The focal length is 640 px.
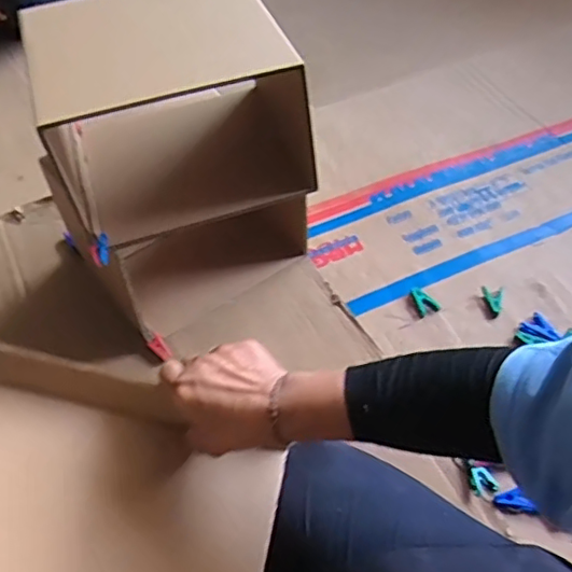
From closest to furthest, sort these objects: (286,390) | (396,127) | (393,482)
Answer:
(286,390) → (393,482) → (396,127)

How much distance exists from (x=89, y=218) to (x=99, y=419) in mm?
322

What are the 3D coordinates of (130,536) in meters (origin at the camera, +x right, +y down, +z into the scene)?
(-0.120, 0.194, 0.496)

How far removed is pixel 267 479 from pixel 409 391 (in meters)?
0.165

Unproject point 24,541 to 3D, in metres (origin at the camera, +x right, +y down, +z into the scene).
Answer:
(-0.197, 0.192, 0.482)

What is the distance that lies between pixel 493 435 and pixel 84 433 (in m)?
0.310

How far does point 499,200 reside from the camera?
1.082 metres

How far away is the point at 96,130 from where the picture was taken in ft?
2.881

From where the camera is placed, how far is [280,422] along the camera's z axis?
0.464m

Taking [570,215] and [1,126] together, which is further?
[1,126]

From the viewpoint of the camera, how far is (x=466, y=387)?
16.89 inches

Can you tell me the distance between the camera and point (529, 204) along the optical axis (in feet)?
3.538

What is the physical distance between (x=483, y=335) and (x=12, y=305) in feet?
2.301

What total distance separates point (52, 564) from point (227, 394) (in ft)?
0.606

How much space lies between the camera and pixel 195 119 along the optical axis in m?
0.858

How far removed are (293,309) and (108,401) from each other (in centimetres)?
44.8

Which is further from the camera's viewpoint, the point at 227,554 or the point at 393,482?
the point at 393,482

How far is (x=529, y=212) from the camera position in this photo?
3.529 feet

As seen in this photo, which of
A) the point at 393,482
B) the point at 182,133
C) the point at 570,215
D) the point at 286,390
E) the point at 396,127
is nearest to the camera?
the point at 286,390

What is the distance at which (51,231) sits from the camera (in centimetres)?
105.6

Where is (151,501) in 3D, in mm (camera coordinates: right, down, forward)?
(-106, 170, 506)

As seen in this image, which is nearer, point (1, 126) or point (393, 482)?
point (393, 482)

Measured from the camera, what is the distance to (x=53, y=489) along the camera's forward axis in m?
0.494
